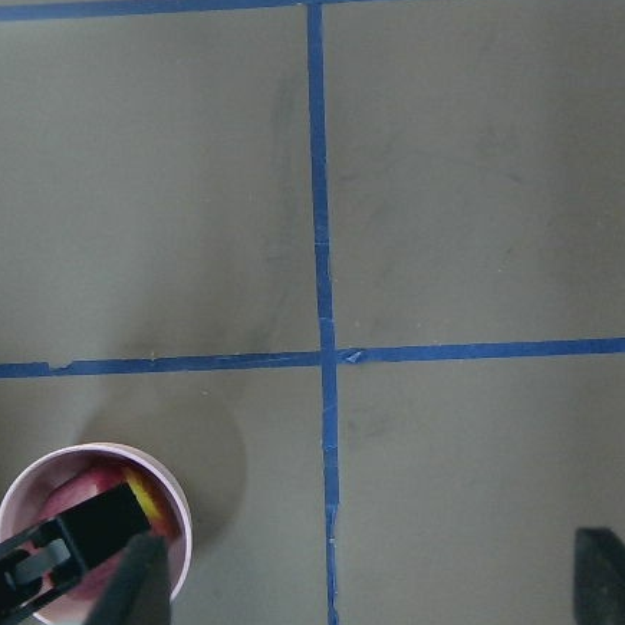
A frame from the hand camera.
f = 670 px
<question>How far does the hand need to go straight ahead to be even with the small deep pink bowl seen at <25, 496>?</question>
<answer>About 23.8 cm along the axis.</answer>
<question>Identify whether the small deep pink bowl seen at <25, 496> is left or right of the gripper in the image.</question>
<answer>Easy: left.</answer>
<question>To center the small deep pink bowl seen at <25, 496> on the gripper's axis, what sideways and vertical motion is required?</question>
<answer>Go 19.3 cm to the left and 8.3 cm down.</answer>
